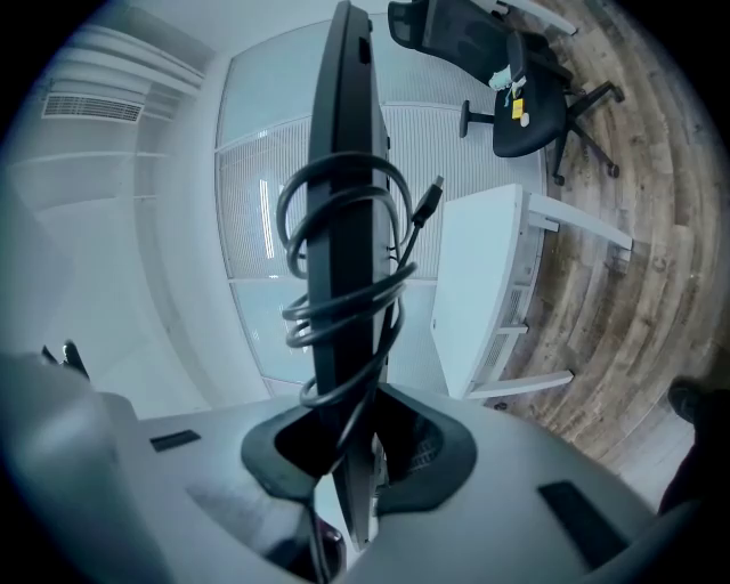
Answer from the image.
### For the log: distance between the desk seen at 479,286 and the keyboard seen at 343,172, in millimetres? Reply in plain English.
I'd say 571 millimeters.

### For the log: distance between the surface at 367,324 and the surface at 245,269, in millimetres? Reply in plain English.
I'd say 1415 millimeters.

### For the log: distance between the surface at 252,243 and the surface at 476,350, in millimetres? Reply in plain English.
I'd say 1392 millimeters.

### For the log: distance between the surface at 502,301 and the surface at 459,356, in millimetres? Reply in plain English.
I'd say 316 millimeters.

